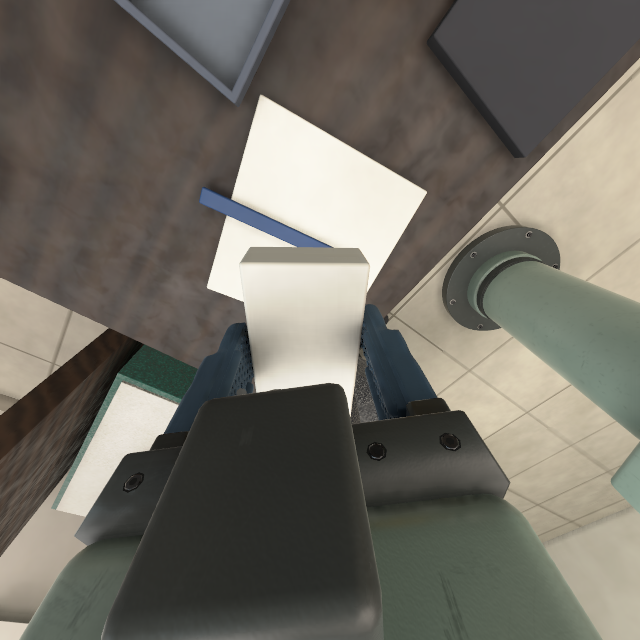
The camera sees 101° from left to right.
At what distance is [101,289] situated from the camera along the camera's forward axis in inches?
13.60

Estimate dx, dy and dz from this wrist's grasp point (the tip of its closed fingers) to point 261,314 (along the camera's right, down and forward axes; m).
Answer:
(-0.020, -0.011, -0.029)

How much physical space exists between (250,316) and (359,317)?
0.055m

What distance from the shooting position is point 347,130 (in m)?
0.271

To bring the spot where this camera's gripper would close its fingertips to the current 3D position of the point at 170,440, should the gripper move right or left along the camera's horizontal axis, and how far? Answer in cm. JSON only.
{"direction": "left", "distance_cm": 4.0}

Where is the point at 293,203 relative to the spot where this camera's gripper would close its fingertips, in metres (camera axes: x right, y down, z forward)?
(-0.022, -0.141, 0.140)

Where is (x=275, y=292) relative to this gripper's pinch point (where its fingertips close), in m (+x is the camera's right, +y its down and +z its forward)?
(-0.012, -0.021, -0.035)

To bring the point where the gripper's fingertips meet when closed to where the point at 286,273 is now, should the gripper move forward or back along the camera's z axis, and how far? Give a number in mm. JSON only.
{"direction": "back", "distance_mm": 39}

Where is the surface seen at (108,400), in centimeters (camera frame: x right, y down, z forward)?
(-64.4, 24.5, 79.4)

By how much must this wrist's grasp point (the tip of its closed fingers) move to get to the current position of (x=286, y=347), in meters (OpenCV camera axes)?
(-0.009, 0.007, -0.018)

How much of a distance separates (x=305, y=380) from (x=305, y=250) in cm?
7.4

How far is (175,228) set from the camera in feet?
1.021

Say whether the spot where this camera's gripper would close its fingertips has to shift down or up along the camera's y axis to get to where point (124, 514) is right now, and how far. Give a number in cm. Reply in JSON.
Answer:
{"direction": "down", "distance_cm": 3.6}

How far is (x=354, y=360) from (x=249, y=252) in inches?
3.16

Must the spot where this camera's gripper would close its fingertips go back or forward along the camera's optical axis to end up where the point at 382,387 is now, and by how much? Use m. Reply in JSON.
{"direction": "back", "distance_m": 0.062}

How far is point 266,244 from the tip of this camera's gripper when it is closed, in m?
0.199

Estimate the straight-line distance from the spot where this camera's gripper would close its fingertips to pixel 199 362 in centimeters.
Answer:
31.9

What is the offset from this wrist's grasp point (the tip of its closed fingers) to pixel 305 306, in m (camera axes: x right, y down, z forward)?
(0.002, -0.015, -0.030)

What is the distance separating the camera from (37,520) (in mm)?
1205

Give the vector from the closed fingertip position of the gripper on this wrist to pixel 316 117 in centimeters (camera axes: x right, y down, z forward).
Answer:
(0.5, -21.3, 10.6)
